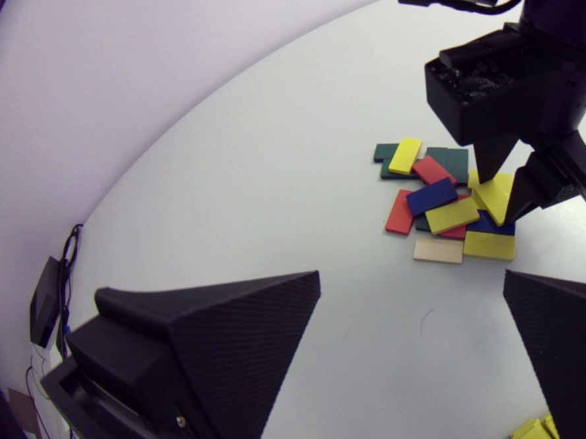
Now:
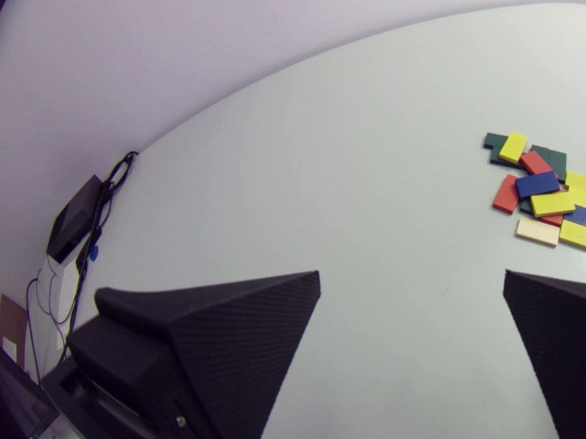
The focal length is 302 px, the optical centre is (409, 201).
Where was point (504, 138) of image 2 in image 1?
[395, 147]
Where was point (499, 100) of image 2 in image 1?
[392, 101]
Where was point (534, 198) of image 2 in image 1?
[429, 213]
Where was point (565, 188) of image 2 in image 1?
[468, 192]
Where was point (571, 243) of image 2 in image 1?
[478, 257]
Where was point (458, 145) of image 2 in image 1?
[348, 166]
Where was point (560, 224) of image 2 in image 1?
[463, 237]
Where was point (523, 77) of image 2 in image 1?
[421, 67]
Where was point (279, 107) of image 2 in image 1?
[187, 155]
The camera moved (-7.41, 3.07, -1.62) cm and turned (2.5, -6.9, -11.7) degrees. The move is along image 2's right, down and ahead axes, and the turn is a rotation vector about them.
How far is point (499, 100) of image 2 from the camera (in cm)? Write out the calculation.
In image 1: (392, 101)
Lens distortion: too large to triangulate
Estimated depth ≈ 37.5 cm
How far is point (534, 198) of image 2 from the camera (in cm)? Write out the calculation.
In image 1: (429, 213)
Lens distortion: too large to triangulate
Estimated depth ≈ 26.6 cm
